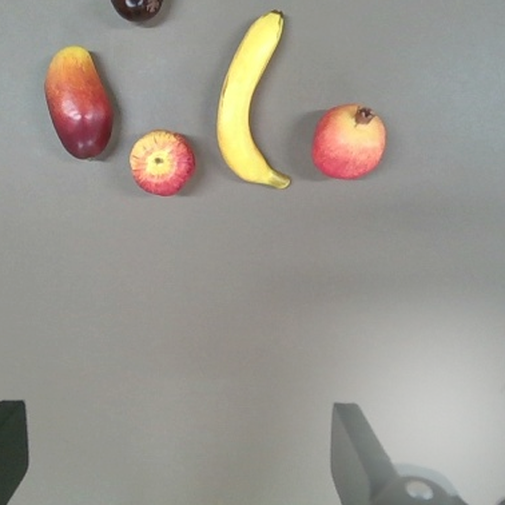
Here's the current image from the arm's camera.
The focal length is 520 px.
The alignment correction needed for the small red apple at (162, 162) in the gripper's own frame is 0.042 meters left and 0.104 meters up.
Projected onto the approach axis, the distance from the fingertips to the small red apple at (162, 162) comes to 0.394 meters.
